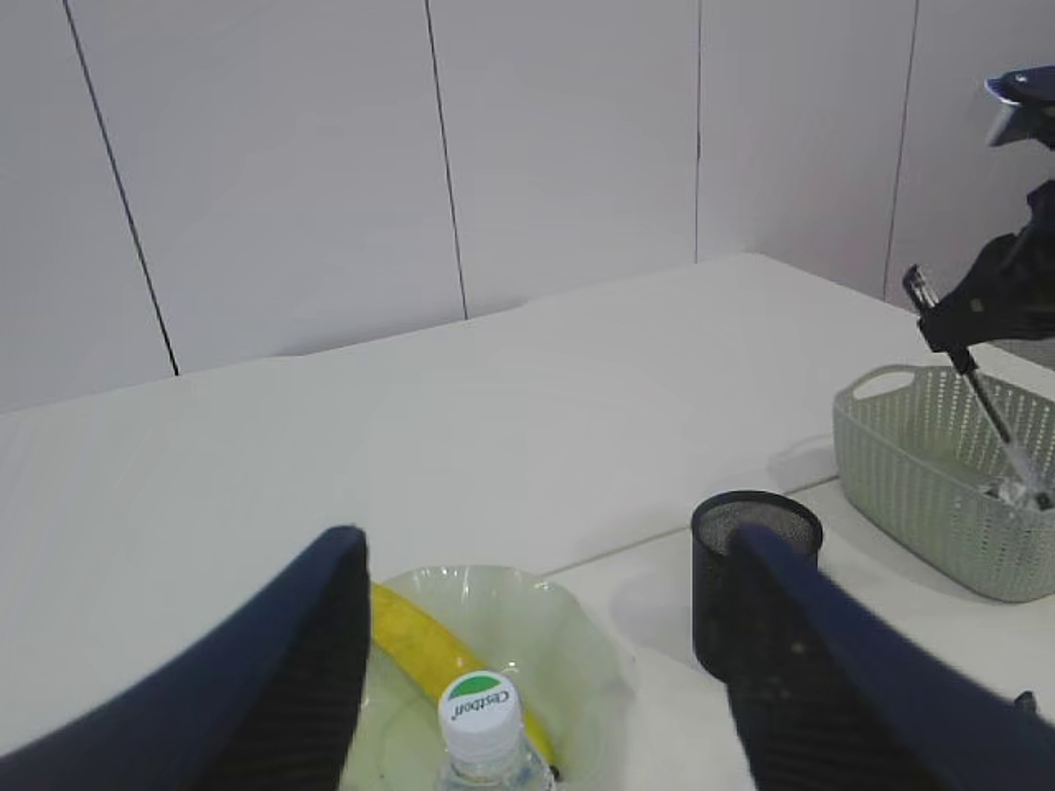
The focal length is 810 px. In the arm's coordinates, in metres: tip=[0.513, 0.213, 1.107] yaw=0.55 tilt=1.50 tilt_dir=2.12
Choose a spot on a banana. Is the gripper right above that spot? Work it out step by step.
Banana: pixel (419, 643)
Where the gripper would land: below the image
Offset right in the image ≈ -0.088 m
Offset up in the image ≈ 0.311 m
Image right, in the arm's axes = (cos(yaw), sin(yaw)) = (cos(0.55), sin(0.55)) = (0.853, 0.523)
Image up, in the arm's axes = (-sin(yaw), cos(yaw)) = (-0.523, 0.853)
Move = offset right × image right + offset up × image up = -0.088 × (0.853, 0.523) + 0.311 × (-0.523, 0.853) = (-0.238, 0.219) m
Goal = tip + move = (0.513, 0.213) + (-0.238, 0.219) = (0.275, 0.432) m
Length of the move = √((-0.238)² + 0.219²) = 0.323 m
Lined up (within 0.02 m)? 0.323 ≥ 0.02, so no
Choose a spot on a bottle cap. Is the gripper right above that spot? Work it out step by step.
Bottle cap: pixel (482, 724)
Where the gripper would land: below the image
Offset right in the image ≈ -0.028 m
Offset up in the image ≈ 0.130 m
Image right, in the arm's axes = (cos(yaw), sin(yaw)) = (cos(0.55), sin(0.55)) = (0.853, 0.523)
Image up, in the arm's axes = (-sin(yaw), cos(yaw)) = (-0.523, 0.853)
Move = offset right × image right + offset up × image up = -0.028 × (0.853, 0.523) + 0.130 × (-0.523, 0.853) = (-0.092, 0.096) m
Goal = tip + move = (0.513, 0.213) + (-0.092, 0.096) = (0.421, 0.309) m
Length of the move = √((-0.092)² + 0.096²) = 0.133 m
Lined up (within 0.02 m)? 0.133 ≥ 0.02, so no
